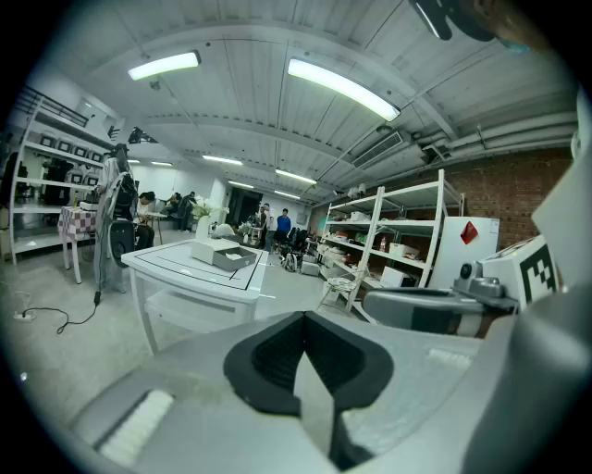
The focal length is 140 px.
Query: Can you tell if the white table at [175, 269] is closer to the camera than the spot at pixel [236, 210]? (yes/no)
Result: Yes
Query: Does the spot at pixel [313, 192] fall at a range of less than 700 centimetres from the camera? (yes/no)
Result: Yes
Query: How far does the spot at pixel [334, 307] lie from the point of view of this shot? [cm]
Result: Roughly 193 centimetres
Query: Is it the spot at pixel [422, 224] or the spot at pixel [407, 178] that's closer to the camera?
Result: The spot at pixel [422, 224]
Query: Say the depth of the spot at pixel [240, 292]. [cm]
Result: Roughly 43 centimetres
Query: Does the spot at pixel [250, 117] lie beyond 100 centimetres of the camera? (yes/no)
Result: Yes
